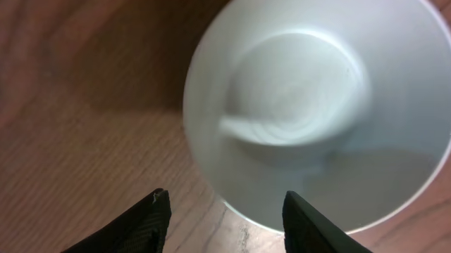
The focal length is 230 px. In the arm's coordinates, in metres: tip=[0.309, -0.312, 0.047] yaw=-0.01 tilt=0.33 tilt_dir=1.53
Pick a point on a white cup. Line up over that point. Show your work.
White cup: pixel (318, 112)
Going straight down, the gripper lands at: (222, 176)
Gap right in the image ~ 0.061 m
Gap up in the image ~ 0.039 m
Image right, in the arm's axes = (cos(yaw), sin(yaw)) = (cos(-0.01), sin(-0.01)) = (1.000, -0.010)
Image up, in the arm's axes = (-sin(yaw), cos(yaw)) = (0.010, 1.000)
Move = gap right * image right + gap up * image up = 0.061 * (1.000, -0.010) + 0.039 * (0.010, 1.000) = (0.061, 0.038) m
New position = tip + move = (0.309, -0.312) + (0.061, 0.038) = (0.370, -0.274) m
Distance to move = sqrt(0.061**2 + 0.038**2) = 0.072 m
Lined up before moving (within 0.02 m)? 0.072 >= 0.02, so no
